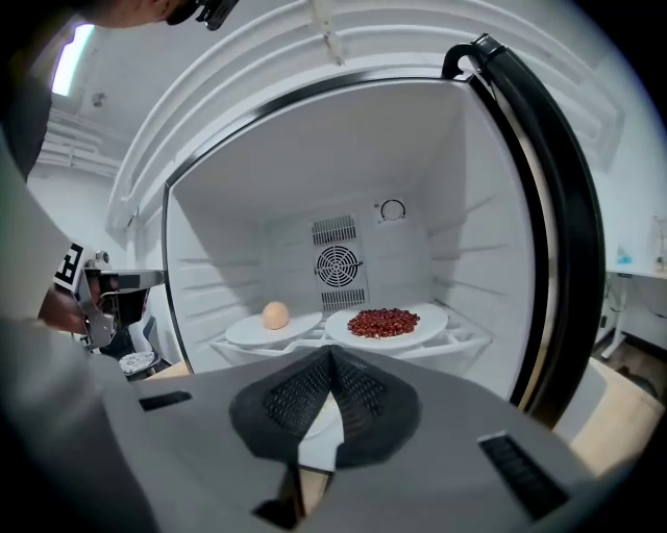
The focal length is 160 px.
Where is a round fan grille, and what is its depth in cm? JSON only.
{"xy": [337, 263], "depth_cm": 30.9}
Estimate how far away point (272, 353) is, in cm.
15.7
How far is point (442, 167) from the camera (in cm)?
14.8
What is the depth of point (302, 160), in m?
0.17
